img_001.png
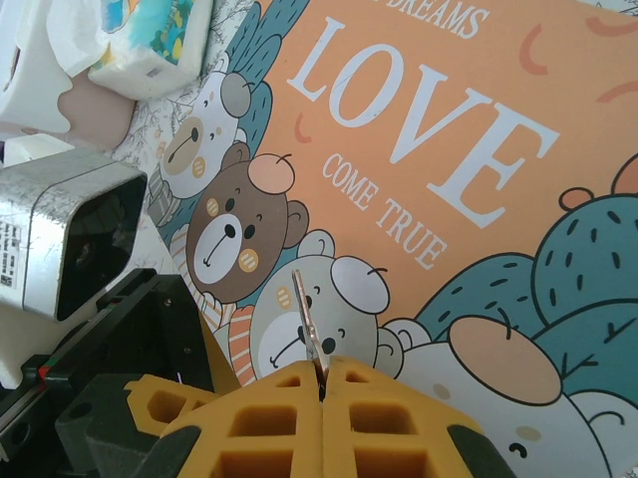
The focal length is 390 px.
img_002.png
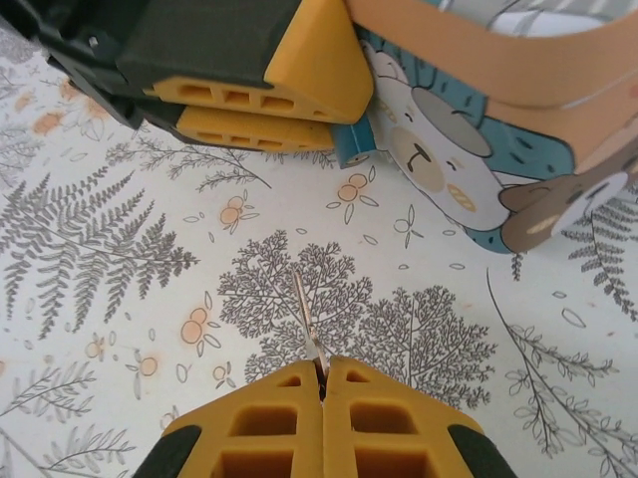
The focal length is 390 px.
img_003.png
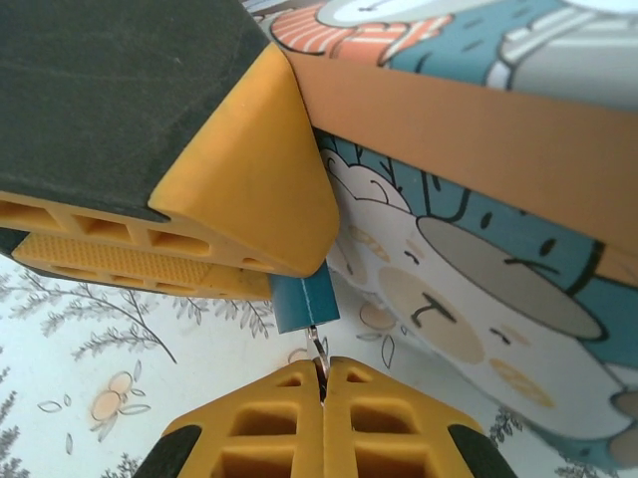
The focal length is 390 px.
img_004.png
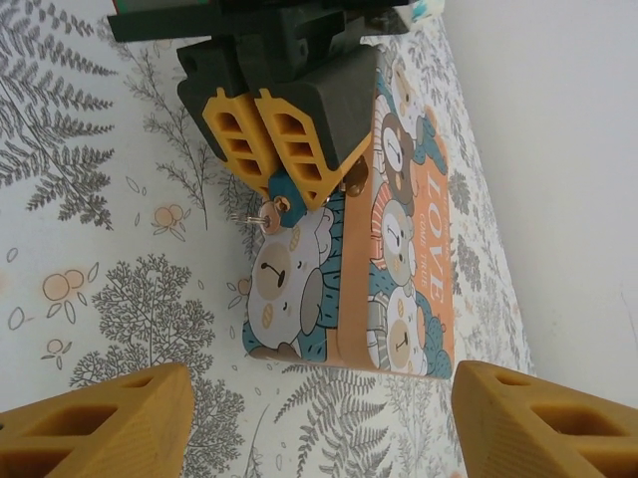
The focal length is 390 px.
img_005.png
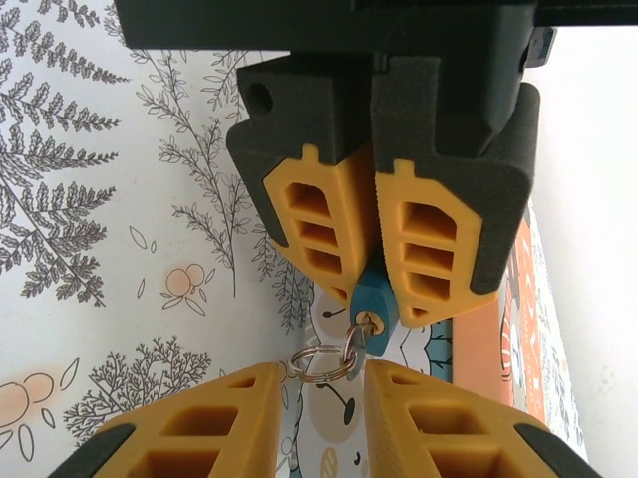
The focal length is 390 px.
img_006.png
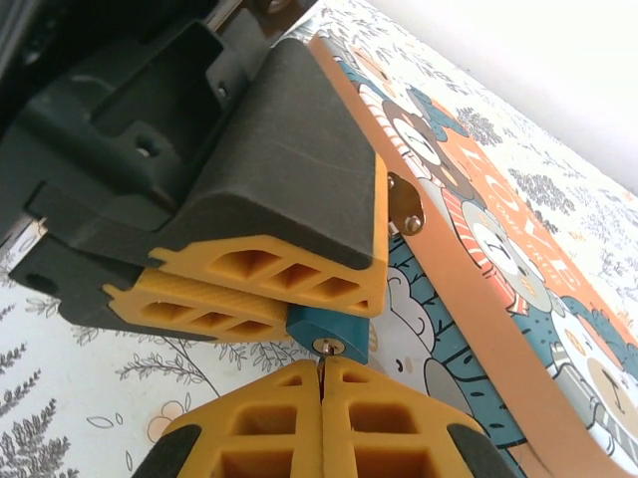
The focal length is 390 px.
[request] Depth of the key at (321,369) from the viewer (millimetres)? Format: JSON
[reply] {"result_mm": 86}
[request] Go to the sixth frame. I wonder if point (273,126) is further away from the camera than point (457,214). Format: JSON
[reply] {"result": false}
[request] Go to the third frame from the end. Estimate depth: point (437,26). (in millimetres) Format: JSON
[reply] {"result_mm": 545}
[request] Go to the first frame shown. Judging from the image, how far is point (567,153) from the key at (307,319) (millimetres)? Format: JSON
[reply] {"result_mm": 68}
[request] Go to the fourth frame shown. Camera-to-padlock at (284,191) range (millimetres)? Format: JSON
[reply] {"result_mm": 164}
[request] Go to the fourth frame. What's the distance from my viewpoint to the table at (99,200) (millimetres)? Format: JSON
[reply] {"result_mm": 186}
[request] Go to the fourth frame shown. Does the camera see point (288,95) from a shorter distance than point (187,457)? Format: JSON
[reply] {"result": true}
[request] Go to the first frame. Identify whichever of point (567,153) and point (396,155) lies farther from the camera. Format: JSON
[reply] {"result": "point (396,155)"}
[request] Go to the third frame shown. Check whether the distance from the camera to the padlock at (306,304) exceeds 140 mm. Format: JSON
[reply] {"result": false}
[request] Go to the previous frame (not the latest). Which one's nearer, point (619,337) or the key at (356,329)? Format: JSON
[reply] {"result": "key at (356,329)"}
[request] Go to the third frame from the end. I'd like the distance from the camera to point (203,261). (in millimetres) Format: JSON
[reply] {"result_mm": 220}
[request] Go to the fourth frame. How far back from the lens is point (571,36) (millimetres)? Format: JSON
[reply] {"result_mm": 504}
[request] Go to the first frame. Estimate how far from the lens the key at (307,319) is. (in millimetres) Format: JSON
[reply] {"result_mm": 98}
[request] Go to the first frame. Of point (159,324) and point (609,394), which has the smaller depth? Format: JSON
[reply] {"result": "point (609,394)"}
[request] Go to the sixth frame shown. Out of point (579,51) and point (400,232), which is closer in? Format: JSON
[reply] {"result": "point (400,232)"}
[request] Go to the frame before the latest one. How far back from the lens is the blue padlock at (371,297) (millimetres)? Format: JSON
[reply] {"result_mm": 101}
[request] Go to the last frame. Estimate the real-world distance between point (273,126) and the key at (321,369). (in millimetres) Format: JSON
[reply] {"result_mm": 52}
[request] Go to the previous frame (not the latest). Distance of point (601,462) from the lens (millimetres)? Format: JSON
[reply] {"result_mm": 514}
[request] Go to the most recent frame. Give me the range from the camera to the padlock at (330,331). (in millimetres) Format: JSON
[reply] {"result_mm": 95}
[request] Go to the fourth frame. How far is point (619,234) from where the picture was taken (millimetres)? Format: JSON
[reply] {"result_mm": 502}
